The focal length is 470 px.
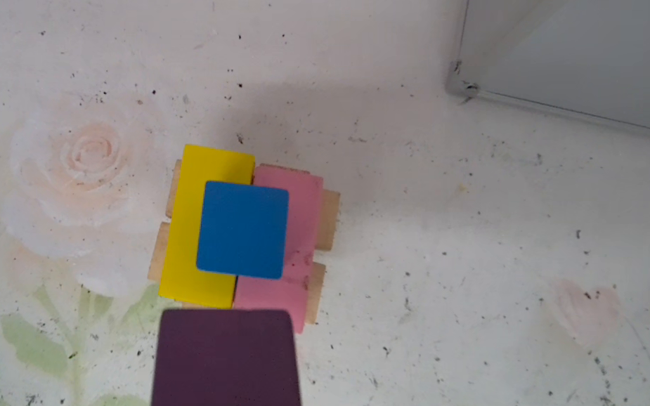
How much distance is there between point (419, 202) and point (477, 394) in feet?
0.321

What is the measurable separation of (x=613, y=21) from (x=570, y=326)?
14.7 cm

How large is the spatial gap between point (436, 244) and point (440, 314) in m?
0.035

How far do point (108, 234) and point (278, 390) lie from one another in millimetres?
192

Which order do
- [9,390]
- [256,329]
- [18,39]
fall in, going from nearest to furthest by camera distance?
[256,329] < [9,390] < [18,39]

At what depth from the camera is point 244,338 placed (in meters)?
0.100

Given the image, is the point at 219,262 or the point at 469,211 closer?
the point at 219,262

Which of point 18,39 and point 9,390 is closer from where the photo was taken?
point 9,390

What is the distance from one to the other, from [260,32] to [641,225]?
9.20 inches

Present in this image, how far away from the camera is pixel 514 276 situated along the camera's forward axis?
0.284 meters

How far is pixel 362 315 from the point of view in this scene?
26.7 centimetres

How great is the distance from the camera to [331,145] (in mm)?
278

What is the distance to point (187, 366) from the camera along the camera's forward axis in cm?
9.3

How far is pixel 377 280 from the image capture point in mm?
271

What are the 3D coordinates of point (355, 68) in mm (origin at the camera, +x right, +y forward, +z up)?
(14, 287, 74)

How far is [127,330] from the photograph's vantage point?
24.3cm

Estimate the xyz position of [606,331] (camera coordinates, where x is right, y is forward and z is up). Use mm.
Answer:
(142, 288, -63)

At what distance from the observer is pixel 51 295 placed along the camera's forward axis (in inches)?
9.38

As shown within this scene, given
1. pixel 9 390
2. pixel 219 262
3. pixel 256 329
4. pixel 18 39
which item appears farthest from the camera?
pixel 18 39

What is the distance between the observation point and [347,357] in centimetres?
26.2

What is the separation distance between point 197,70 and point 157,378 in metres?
0.215

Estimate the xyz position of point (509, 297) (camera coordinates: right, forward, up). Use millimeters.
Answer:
(94, 282, -48)

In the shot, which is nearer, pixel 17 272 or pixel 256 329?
pixel 256 329
